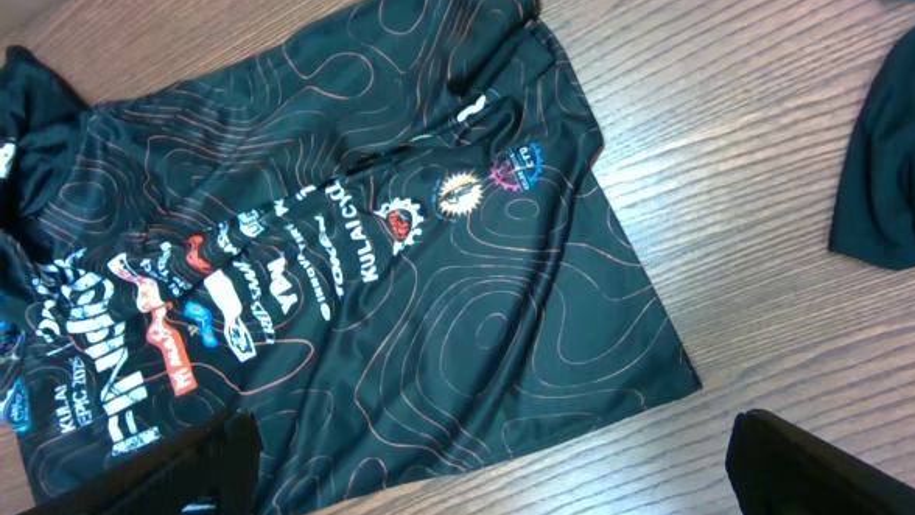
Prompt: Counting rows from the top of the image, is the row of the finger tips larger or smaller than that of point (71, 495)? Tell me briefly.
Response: The row number is smaller for the finger tips.

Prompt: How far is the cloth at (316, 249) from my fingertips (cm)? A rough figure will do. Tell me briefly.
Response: I'd put it at 36 cm.

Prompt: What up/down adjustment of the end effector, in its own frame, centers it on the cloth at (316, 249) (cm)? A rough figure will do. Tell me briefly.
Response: The gripper should go 11 cm down.

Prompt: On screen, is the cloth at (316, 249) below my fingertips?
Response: No.

